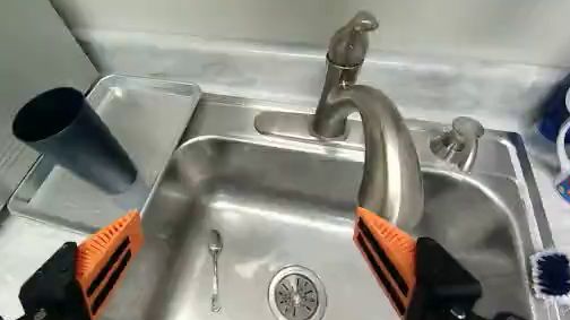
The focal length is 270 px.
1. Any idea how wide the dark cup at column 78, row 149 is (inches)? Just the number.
3.2
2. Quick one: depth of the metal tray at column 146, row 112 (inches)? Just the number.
21.6
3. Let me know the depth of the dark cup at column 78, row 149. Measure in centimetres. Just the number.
34.1
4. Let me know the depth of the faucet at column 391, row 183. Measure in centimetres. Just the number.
22.2
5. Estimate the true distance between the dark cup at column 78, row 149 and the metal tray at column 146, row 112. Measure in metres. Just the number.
0.223
